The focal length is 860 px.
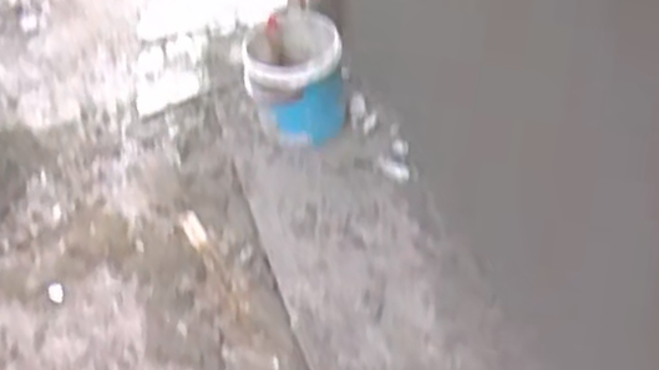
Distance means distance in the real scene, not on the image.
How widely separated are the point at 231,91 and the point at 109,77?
0.927 feet

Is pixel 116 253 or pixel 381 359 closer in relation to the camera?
pixel 381 359

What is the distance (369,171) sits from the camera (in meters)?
1.57

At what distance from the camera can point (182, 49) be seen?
1.88 m

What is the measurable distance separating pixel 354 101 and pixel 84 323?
0.65 meters

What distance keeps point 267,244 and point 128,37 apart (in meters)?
0.71

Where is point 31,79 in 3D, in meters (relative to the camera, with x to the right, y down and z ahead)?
(-0.644, -0.229, 1.851)

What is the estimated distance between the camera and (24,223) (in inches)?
62.34

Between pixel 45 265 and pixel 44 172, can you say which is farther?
pixel 44 172

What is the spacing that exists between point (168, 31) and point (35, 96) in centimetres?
32.6

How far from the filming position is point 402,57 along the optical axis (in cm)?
158.2

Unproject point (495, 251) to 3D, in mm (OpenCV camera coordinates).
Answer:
(263, 105, 1373)

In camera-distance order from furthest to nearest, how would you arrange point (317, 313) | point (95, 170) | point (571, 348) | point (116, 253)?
point (95, 170)
point (116, 253)
point (317, 313)
point (571, 348)

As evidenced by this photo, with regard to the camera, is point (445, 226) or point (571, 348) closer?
point (571, 348)

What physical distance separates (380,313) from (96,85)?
854 millimetres

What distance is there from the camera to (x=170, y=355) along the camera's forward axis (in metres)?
1.38

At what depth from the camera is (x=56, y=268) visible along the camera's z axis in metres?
1.50

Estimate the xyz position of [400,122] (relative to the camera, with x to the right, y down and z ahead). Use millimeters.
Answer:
(132, -116, 1601)

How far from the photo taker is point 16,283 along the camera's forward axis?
1.48 m

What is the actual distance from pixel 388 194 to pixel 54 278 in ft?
1.96

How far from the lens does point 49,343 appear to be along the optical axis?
4.583 ft

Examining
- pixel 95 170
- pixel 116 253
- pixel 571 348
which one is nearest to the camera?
pixel 571 348

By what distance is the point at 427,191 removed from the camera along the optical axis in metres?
1.51
